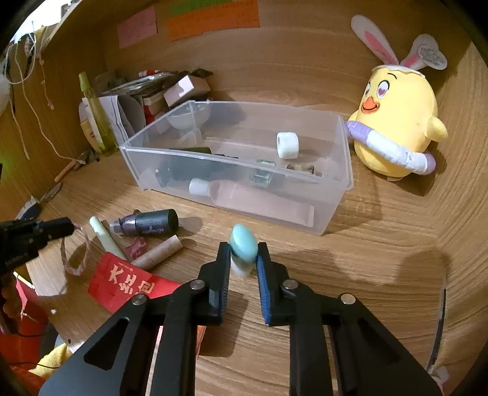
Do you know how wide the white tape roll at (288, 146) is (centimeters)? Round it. 3cm
